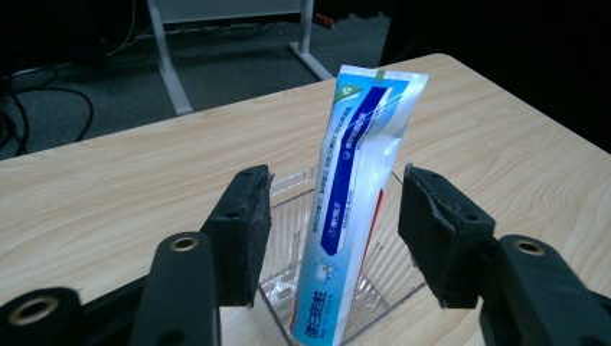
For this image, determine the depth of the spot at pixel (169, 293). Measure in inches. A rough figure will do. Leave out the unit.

2

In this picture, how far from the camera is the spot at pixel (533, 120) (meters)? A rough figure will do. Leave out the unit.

0.47

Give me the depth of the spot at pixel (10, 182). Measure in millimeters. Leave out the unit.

299

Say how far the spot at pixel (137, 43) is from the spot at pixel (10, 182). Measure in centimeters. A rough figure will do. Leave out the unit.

171

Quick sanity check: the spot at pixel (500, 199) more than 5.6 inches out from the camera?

Yes.

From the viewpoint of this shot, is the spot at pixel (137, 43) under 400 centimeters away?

Yes.

